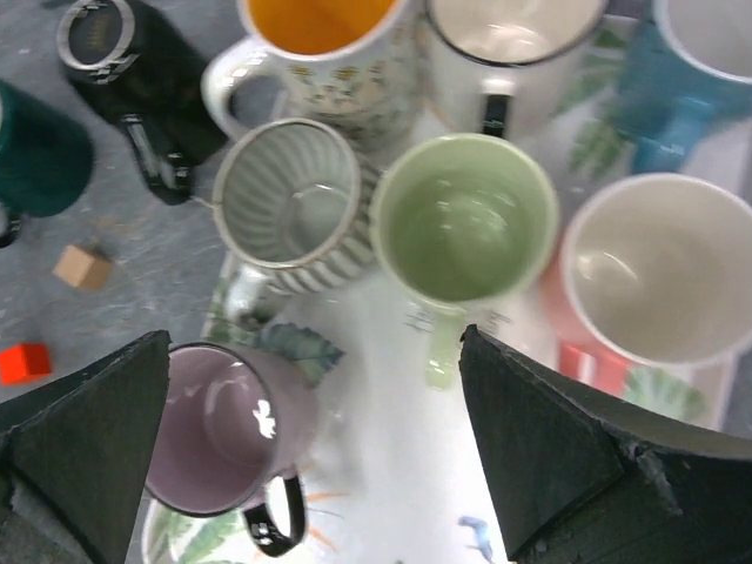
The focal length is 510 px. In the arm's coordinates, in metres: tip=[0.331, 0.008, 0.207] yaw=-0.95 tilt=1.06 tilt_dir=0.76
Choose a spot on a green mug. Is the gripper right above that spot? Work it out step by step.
Green mug: pixel (465, 210)
Going straight down, the gripper lands at: (384, 354)
Gap right in the picture ~ 0.055 m
Gap up in the picture ~ 0.092 m
Picture right, in the arm's axes = (cos(yaw), sin(yaw)) = (cos(-0.95), sin(-0.95)) = (0.582, -0.813)
Picture up, in the arm's axes = (-sin(yaw), cos(yaw)) = (0.813, 0.582)
Move = gap right * picture right + gap up * picture up = 0.055 * (0.582, -0.813) + 0.092 * (0.813, 0.582) = (0.107, 0.009) m
Target = tip + move = (0.331, 0.008) + (0.107, 0.009) = (0.438, 0.017) m
Distance to move = sqrt(0.107**2 + 0.009**2) = 0.107 m
Lined up (within 0.02 m)? 0.107 >= 0.02, so no
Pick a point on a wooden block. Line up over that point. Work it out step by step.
Wooden block: pixel (85, 267)
Going straight down, the gripper lands at: (384, 354)
Gap right in the picture ~ -0.217 m
Gap up in the picture ~ 0.063 m
Picture right, in the arm's axes = (cos(yaw), sin(yaw)) = (cos(-0.95), sin(-0.95)) = (0.582, -0.813)
Picture up, in the arm's axes = (-sin(yaw), cos(yaw)) = (0.813, 0.582)
Move = gap right * picture right + gap up * picture up = -0.217 * (0.582, -0.813) + 0.063 * (0.813, 0.582) = (-0.075, 0.213) m
Target = tip + move = (0.331, 0.008) + (-0.075, 0.213) = (0.256, 0.221) m
Distance to move = sqrt((-0.075)**2 + 0.213**2) = 0.226 m
Lined up to begin with (within 0.02 m)? 0.226 >= 0.02, so no
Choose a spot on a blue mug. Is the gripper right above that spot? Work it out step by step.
Blue mug: pixel (725, 53)
Going straight down, the gripper lands at: (384, 354)
Gap right in the picture ~ 0.169 m
Gap up in the picture ~ 0.135 m
Picture right, in the arm's axes = (cos(yaw), sin(yaw)) = (cos(-0.95), sin(-0.95)) = (0.582, -0.813)
Picture up, in the arm's axes = (-sin(yaw), cos(yaw)) = (0.813, 0.582)
Move = gap right * picture right + gap up * picture up = 0.169 * (0.582, -0.813) + 0.135 * (0.813, 0.582) = (0.208, -0.059) m
Target = tip + move = (0.331, 0.008) + (0.208, -0.059) = (0.539, -0.051) m
Distance to move = sqrt(0.208**2 + (-0.059)**2) = 0.216 m
Lined up (within 0.02 m)? 0.216 >= 0.02, so no
